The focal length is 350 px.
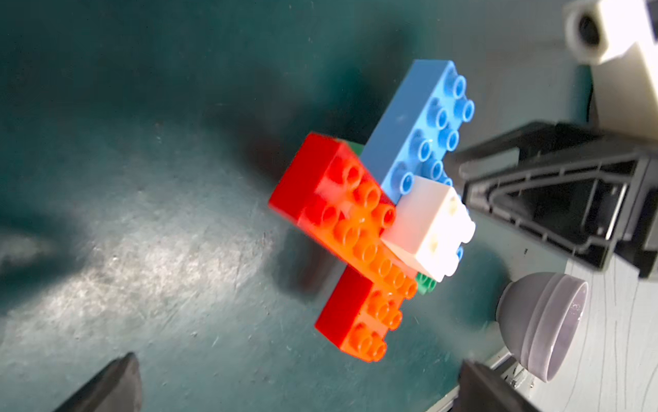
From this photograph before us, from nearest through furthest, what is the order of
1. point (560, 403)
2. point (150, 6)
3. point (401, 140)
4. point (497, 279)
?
point (150, 6) → point (401, 140) → point (497, 279) → point (560, 403)

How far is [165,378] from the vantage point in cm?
14.1

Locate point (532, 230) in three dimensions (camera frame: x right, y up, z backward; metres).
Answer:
(0.112, -0.012, -0.204)

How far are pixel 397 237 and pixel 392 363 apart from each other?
0.574 ft

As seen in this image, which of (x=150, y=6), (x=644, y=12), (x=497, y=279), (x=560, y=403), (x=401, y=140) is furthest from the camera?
(x=560, y=403)

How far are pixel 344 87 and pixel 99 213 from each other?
0.115 m

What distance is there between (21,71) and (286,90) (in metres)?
0.087

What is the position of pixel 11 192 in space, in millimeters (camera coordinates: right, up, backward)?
(-89, 3, -89)

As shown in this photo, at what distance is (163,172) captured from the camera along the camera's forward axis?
0.117 meters

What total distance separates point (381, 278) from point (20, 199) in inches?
5.06

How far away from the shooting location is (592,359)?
66.8cm

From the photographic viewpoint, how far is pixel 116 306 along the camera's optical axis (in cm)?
11.9

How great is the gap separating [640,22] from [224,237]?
8.38 inches

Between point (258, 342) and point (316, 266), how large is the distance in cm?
4.6

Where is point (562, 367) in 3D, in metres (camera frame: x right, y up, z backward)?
(0.433, -0.280, -0.700)

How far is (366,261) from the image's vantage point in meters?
0.141

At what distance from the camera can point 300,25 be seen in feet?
0.453

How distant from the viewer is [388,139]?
0.486 feet

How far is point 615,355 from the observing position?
643mm

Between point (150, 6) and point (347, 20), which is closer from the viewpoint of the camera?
point (150, 6)

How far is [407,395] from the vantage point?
0.321 meters

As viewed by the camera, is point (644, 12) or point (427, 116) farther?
point (644, 12)

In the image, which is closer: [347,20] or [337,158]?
[337,158]
